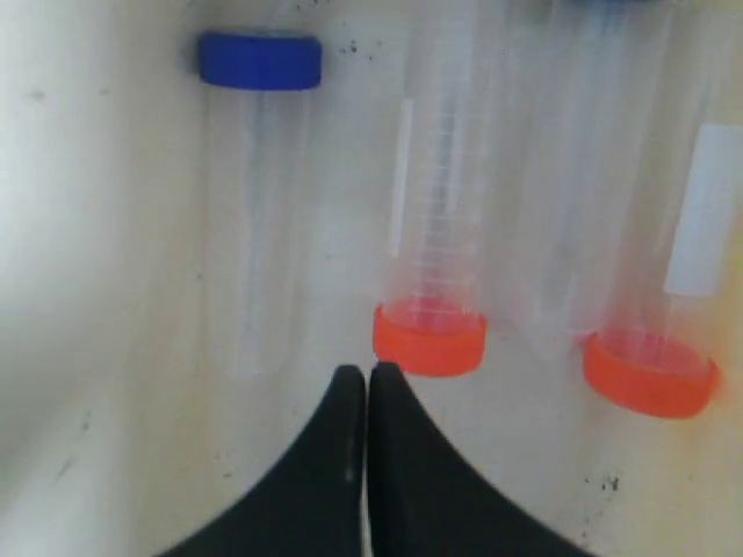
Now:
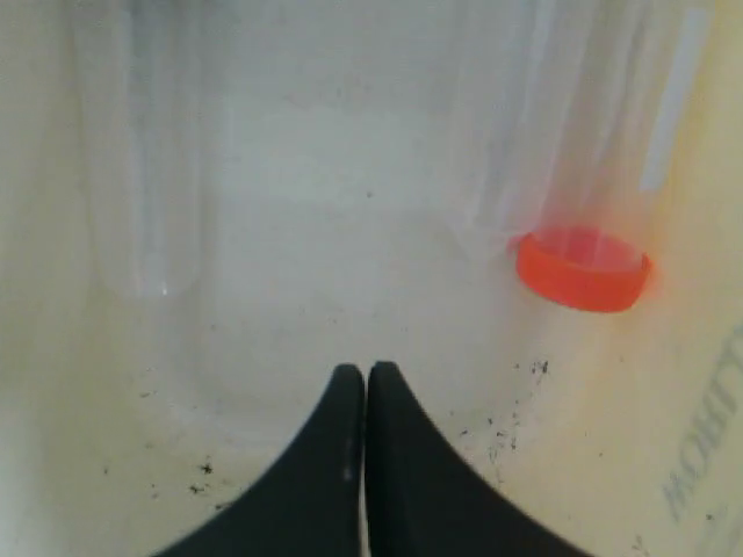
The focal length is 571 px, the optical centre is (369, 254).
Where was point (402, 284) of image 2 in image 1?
[471, 378]
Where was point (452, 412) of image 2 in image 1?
hidden
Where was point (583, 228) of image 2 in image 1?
[649, 334]
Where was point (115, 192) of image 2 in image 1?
[226, 278]
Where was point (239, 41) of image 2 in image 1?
[340, 159]
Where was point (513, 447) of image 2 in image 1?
out of view
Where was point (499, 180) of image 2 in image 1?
[565, 284]
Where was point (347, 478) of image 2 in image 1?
on the gripper
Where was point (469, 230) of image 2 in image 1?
[537, 329]
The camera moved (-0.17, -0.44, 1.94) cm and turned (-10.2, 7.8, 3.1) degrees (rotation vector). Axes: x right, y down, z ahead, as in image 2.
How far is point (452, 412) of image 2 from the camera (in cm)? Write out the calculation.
Match in image 1: hidden, so can't triangulate
Estimated depth ≈ 21.3 cm
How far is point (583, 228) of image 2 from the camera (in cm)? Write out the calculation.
Match in image 1: (649, 334)
Lens distortion: small
With the camera's turn undone = (649, 334) rotated by (10.2, -7.8, -3.1) degrees = (557, 218)
Parallax in x = 557 - 583 = -26 px
Pixels from centre = 557 - 369 = 188 px
Depth = (focal length · move right - pixels from centre · move ahead) / parallax = (571 · (-0.17) - 188 · 1.94) / (-26) = (-97.07 - 364.72) / (-26) = -461.79 / (-26) = 17.8 cm
